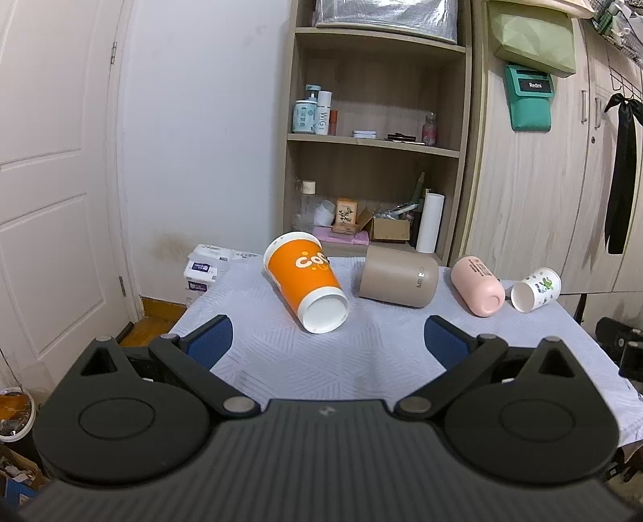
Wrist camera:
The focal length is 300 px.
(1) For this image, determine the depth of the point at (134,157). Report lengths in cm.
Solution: Close to 113.5 cm.
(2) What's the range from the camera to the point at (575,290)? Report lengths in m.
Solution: It's roughly 0.763 m from the lens.
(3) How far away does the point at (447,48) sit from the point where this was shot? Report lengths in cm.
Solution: That's 62.8 cm.
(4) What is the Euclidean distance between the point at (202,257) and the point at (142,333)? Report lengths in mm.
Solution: ~724 mm
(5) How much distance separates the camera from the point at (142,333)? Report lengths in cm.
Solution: Maybe 128.9 cm.
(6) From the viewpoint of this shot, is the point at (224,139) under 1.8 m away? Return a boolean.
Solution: True
